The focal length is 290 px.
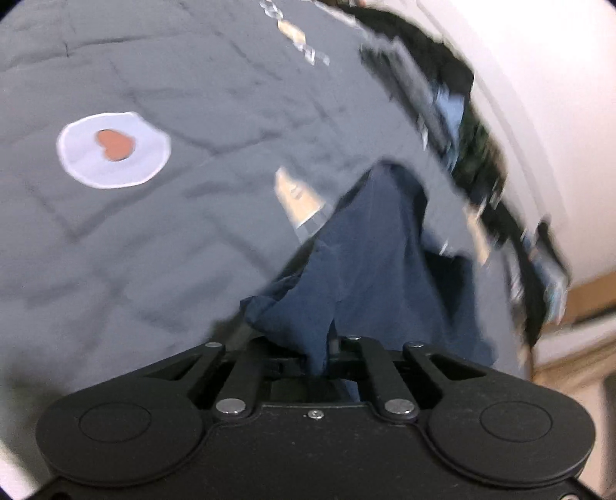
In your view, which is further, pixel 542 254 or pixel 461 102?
pixel 542 254

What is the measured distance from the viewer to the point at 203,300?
15.0cm

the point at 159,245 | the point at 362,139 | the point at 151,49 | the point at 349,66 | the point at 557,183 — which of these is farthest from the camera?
the point at 557,183

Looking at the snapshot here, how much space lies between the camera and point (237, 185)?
19.3 cm

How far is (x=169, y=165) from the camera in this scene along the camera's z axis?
158 millimetres

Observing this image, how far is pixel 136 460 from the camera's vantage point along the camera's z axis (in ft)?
0.118

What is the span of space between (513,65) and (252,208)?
1817 mm

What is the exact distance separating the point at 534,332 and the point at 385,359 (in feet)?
3.940

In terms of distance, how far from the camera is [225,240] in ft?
0.565

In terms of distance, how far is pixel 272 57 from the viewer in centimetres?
29.4

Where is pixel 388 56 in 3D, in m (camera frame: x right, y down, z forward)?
(0.177, -0.478, 0.560)

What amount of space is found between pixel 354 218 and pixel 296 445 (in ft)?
0.627

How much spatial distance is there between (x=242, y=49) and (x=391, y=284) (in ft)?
0.966

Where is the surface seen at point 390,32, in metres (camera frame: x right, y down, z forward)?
(0.347, -1.020, 1.004)

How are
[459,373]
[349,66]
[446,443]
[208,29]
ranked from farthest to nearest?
[349,66]
[208,29]
[459,373]
[446,443]

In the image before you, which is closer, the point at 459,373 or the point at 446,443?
the point at 446,443

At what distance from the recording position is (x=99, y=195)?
0.121 m

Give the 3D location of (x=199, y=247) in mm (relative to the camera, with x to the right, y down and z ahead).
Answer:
(-68, -3, 158)

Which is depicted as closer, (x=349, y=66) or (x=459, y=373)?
(x=459, y=373)

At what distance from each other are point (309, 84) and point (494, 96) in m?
1.536

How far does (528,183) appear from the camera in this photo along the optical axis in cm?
139.6

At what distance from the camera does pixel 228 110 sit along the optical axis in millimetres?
211

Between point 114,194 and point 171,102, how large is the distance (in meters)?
0.090
